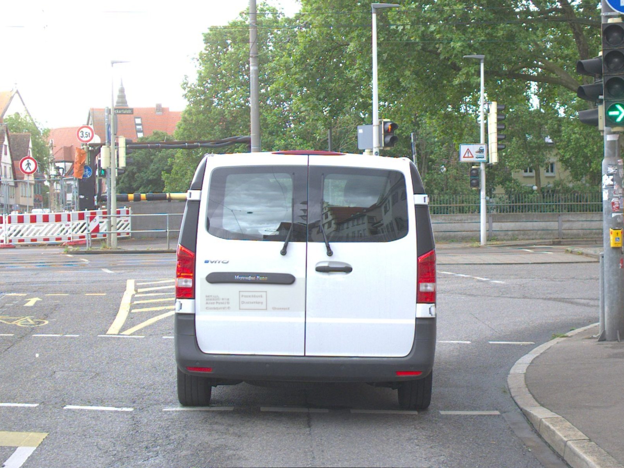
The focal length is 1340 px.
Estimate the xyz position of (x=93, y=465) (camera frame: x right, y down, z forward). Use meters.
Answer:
(-1.26, 1.32, 7.70)

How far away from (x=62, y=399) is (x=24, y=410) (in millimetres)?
614

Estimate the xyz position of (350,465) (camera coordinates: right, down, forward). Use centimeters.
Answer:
(23, 134, 783)

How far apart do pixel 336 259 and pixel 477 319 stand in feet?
27.4

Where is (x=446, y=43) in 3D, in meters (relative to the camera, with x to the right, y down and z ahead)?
(4.13, -5.81, 41.00)

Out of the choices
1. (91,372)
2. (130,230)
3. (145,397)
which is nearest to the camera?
(145,397)

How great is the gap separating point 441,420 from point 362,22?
35.2 metres

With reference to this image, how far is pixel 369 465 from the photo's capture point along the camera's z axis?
25.8ft

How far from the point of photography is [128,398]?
10226 millimetres

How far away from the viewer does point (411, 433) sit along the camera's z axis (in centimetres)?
895

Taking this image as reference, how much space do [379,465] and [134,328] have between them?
7779mm

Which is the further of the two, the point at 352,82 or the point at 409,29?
the point at 352,82

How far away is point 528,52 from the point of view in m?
46.1

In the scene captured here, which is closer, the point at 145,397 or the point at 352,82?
the point at 145,397

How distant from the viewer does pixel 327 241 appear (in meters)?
8.77

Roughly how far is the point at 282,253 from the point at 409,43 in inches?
1320

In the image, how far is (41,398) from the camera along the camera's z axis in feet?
33.7

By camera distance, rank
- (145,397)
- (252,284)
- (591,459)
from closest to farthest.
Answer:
(591,459) → (252,284) → (145,397)

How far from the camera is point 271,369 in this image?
870cm

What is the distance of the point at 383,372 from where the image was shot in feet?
28.6

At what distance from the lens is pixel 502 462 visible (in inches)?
317

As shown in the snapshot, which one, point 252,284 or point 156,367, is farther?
point 156,367

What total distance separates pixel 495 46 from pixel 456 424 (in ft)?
100
